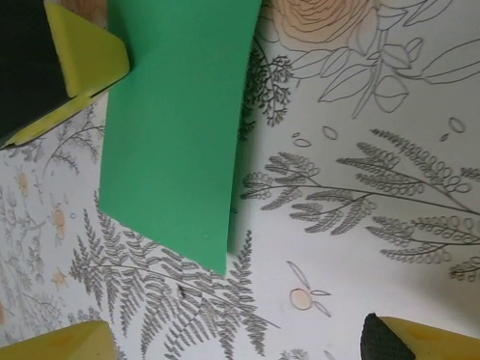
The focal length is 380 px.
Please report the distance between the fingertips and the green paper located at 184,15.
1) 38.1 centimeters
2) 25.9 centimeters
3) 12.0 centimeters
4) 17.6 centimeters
3
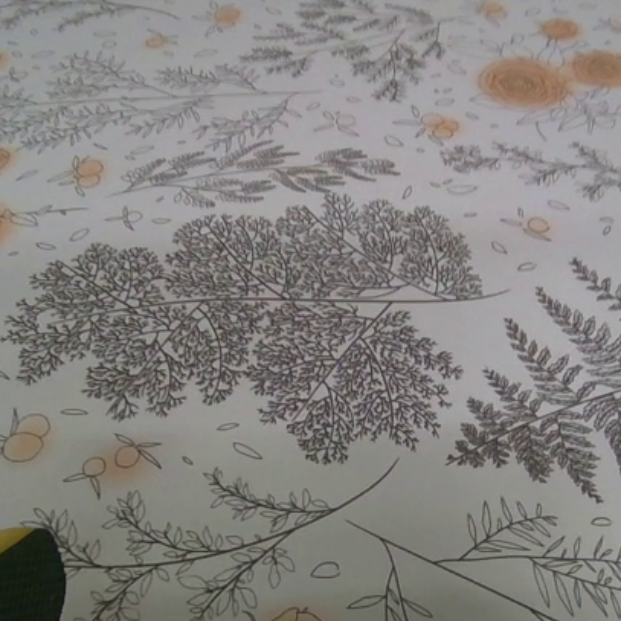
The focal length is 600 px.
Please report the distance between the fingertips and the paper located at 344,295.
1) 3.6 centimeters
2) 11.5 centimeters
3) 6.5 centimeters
2
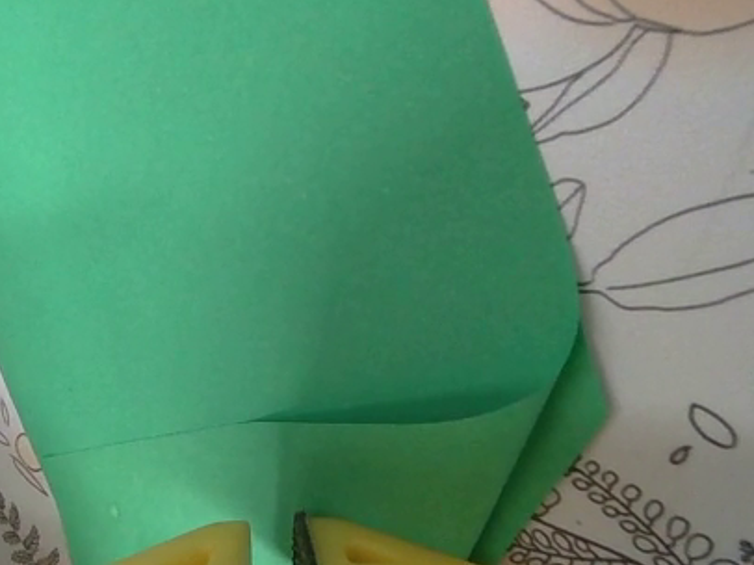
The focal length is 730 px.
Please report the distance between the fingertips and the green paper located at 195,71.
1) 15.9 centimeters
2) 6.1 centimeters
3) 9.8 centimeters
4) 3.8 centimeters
2
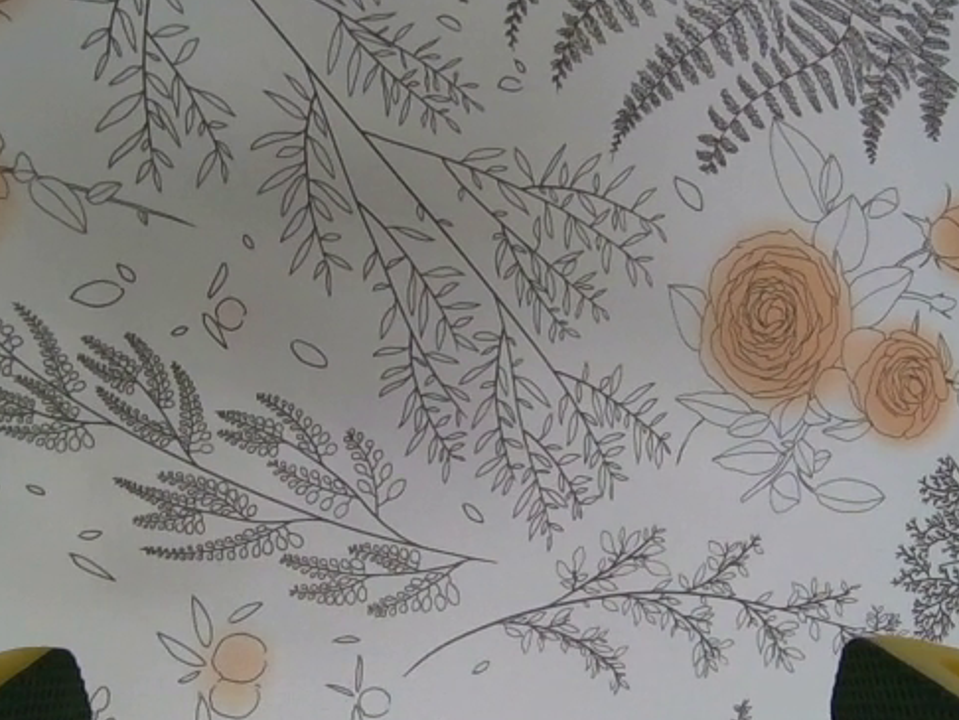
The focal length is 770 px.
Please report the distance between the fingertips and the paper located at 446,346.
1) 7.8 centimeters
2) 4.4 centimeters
1
